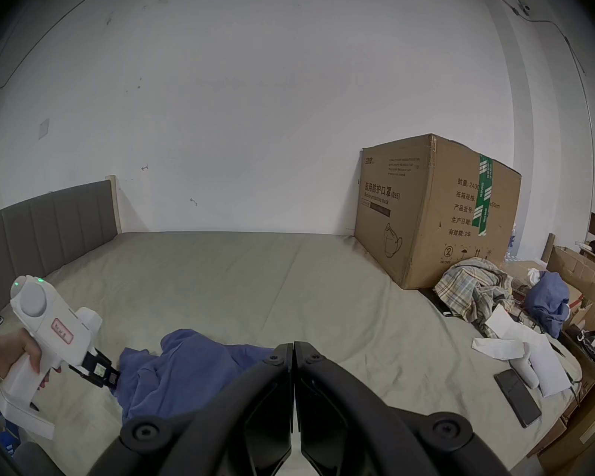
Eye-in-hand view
What is the true 3D distance from the surface at (433, 350) to the surface at (177, 93)?
1. 229.0 centimetres
2. 155.5 centimetres
2
At what distance from the camera does the surface at (433, 350) appear?
1. 36.2 centimetres
2. 7.8 centimetres
3. 16.8 centimetres
4. 3.6 centimetres
1
Looking at this photo, what's the depth of the surface at (157, 126)?
1. 50.7 centimetres
2. 95.4 centimetres
2
Guess how far the surface at (195, 223) is from the lens.
1. 31.6 centimetres
2. 114.1 centimetres
3. 60.0 centimetres
2
Estimate the camera's range to the surface at (177, 93).
1. 60.8 centimetres
2. 90.4 centimetres
2
